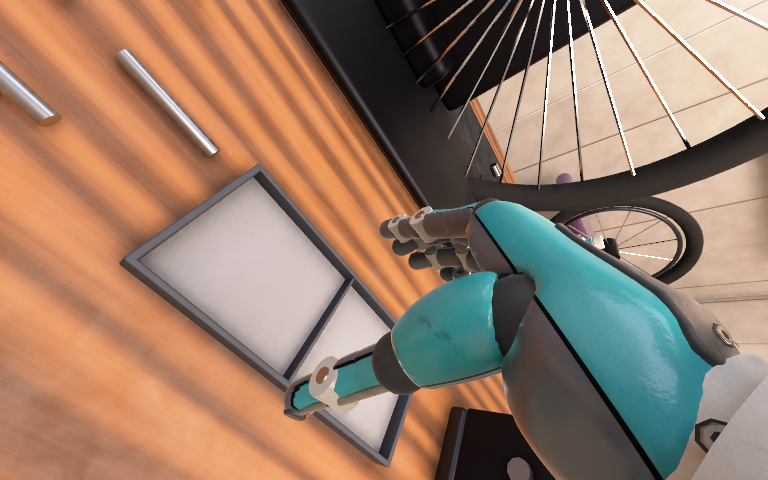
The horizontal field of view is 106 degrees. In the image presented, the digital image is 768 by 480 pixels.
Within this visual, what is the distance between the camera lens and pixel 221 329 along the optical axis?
24.3cm

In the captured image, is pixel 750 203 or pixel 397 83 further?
pixel 750 203

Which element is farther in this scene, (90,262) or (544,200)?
(544,200)

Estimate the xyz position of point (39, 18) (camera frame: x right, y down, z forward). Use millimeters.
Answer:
(-260, -167, 222)

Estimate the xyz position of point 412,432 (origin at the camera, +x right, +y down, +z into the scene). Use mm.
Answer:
(40, 267, 408)

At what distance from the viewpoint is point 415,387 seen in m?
0.067

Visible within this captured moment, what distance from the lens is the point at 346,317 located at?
0.363 metres

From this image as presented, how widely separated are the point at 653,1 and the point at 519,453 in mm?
1735

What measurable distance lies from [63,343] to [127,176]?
128mm

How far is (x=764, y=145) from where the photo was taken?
439 mm

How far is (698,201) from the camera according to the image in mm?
1567

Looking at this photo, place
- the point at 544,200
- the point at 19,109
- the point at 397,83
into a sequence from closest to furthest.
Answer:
1. the point at 19,109
2. the point at 397,83
3. the point at 544,200

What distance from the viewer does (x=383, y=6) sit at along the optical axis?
1.794 feet

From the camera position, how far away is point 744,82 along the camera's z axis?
1229mm

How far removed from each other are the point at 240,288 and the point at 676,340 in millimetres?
299

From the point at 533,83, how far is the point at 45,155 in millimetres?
1814

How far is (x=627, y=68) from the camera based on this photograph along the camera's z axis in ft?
4.398

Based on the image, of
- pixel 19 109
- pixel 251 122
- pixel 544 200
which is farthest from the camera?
pixel 544 200

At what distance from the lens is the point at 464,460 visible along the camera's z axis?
0.409 m

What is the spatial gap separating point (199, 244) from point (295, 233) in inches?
3.89

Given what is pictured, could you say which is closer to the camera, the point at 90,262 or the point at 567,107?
the point at 90,262

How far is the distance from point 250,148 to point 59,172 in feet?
0.500

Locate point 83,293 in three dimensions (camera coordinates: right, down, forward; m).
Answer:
(-0.210, 0.037, 0.206)
